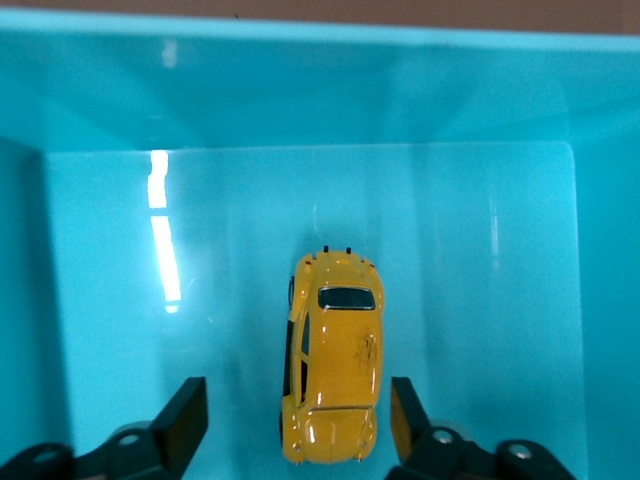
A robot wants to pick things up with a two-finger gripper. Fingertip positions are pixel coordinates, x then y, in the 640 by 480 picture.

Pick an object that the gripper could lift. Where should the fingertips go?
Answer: [[263, 341], [385, 346]]

